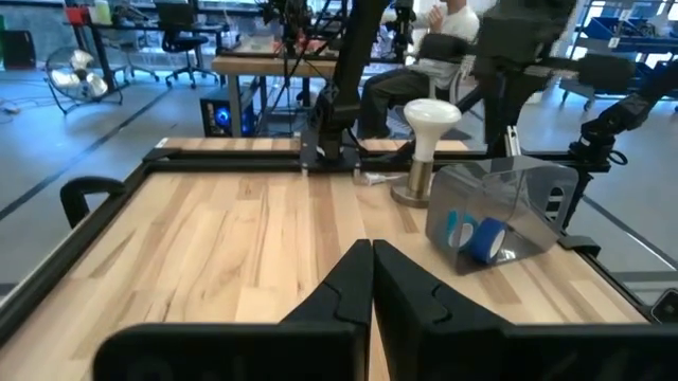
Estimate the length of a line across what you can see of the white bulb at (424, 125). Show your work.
True size ≈ 7.2 cm
Opposite edges: (404, 111), (441, 136)
Apparent size = √((441 - 404)² + (136 - 111)²) = 45 px
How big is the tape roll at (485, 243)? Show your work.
True size ≈ 6.1 cm
Opposite edges: (477, 259), (497, 220)
Apparent size = √((497 - 477)² + (259 - 220)²) = 44 px
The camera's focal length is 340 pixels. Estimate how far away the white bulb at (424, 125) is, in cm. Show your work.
Depth = focal length · true size / apparent size = 340 · 7.2 / 45 = 54.4 cm
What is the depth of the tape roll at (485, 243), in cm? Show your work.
Depth = focal length · true size / apparent size = 340 · 6.1 / 44 = 47.1 cm
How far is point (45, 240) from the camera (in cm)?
177.7
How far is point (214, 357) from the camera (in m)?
0.036
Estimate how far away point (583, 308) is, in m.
0.426
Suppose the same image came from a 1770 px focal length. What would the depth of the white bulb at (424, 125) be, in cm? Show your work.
Depth = focal length · true size / apparent size = 1770 · 7.2 / 45 = 283.2 cm
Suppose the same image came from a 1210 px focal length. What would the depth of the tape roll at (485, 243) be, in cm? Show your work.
Depth = focal length · true size / apparent size = 1210 · 6.1 / 44 = 167.8 cm
